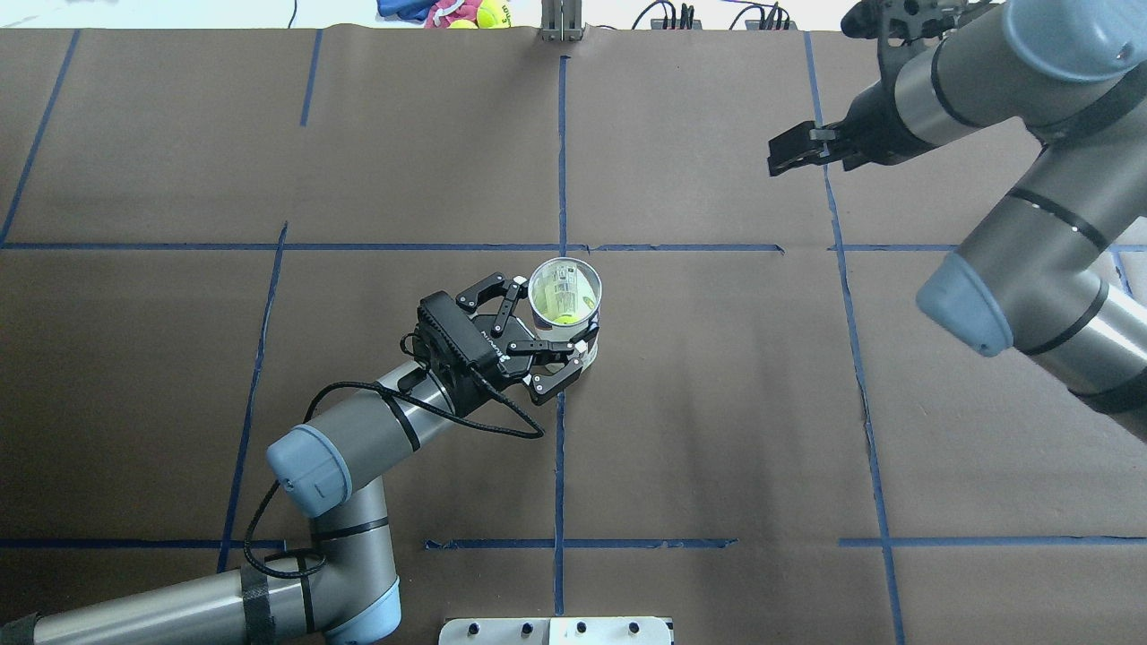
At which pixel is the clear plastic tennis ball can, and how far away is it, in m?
(564, 288), 0.714 m
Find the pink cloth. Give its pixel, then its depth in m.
(442, 13), 1.156 m
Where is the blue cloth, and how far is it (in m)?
(416, 12), 1.176 m
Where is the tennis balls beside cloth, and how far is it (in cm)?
(490, 13), 111.5 cm
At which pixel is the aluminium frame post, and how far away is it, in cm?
(561, 20), 99.1 cm
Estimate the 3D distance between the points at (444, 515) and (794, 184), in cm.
68.1
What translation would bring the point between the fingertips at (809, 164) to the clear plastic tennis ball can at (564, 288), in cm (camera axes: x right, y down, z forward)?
-26.9, 13.4, 2.6
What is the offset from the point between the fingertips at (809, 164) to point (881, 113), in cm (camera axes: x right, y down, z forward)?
-0.2, -0.1, -16.5
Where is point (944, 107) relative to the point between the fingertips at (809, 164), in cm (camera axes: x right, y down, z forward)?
2.0, 1.2, -21.9
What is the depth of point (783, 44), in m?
1.031
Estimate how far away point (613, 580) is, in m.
0.740
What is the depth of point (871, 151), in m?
0.555
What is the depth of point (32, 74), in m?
0.990
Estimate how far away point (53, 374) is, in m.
0.822
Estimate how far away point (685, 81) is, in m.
1.003
